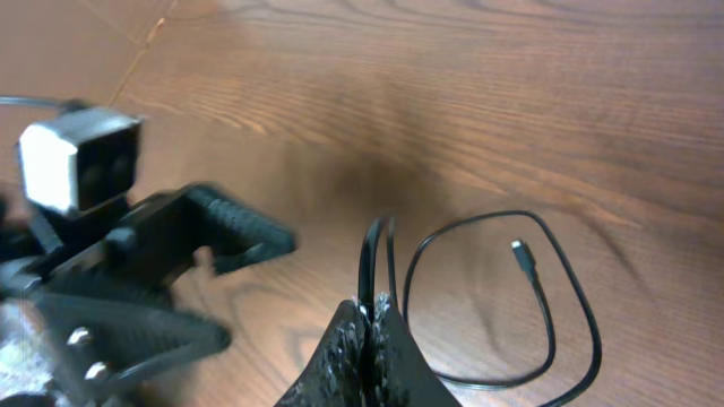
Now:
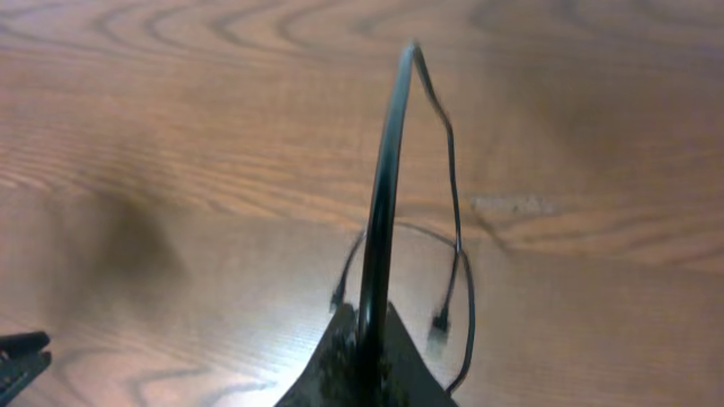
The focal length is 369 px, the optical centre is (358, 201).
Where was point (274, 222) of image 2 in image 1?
[493, 195]
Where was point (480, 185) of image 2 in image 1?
out of view
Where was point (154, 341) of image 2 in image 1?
[325, 296]
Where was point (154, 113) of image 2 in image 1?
[376, 73]
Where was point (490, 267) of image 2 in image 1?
out of view
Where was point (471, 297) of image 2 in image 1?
out of view
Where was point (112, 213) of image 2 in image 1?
[315, 160]
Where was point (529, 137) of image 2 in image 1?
out of view
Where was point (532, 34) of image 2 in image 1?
out of view
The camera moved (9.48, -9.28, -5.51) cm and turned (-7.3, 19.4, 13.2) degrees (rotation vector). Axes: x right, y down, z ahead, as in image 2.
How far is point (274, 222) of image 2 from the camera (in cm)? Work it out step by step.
Match in image 1: (493, 195)
Lens distortion: small
Without the rotation = (493, 195) rotated by (7.3, -19.4, -13.2) degrees = (354, 134)
Shift in y = 134 - 222 = -88 px
Pixels from centre = 134 - 201 = -67 px
Depth = (focal length × move down - pixels from centre × move ahead) / shift = (369 × (-9.28) - (-67) × (-5.51)) / (-88) = (-3424.32 - 369.17) / (-88) = -3793.49 / (-88) = 43.1 cm
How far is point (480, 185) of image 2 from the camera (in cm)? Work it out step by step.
Match in image 1: out of view, so can't triangulate
Estimated depth ≈ 39.2 cm
